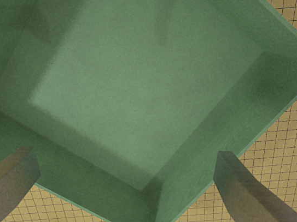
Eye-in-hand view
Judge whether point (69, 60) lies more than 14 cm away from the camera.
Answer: yes
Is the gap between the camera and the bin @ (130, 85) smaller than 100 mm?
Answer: no
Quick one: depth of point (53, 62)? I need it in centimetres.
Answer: approx. 21.7 cm
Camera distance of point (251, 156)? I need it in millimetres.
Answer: approx. 266 mm
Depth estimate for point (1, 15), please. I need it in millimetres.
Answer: approx. 164 mm
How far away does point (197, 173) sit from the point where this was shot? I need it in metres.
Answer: approx. 0.219 m
